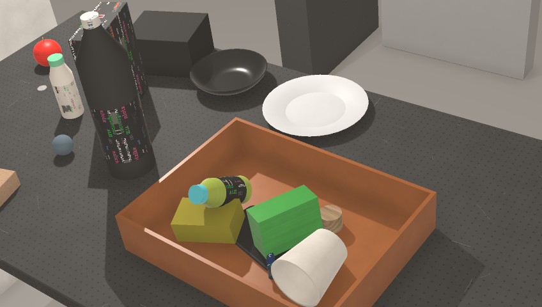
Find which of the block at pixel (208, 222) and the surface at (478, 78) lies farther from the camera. the surface at (478, 78)
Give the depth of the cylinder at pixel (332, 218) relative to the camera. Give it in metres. approximately 1.23 metres
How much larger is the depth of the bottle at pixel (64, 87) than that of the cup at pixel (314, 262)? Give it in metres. approximately 0.45 metres
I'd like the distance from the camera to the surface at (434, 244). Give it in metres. approximately 1.21 metres
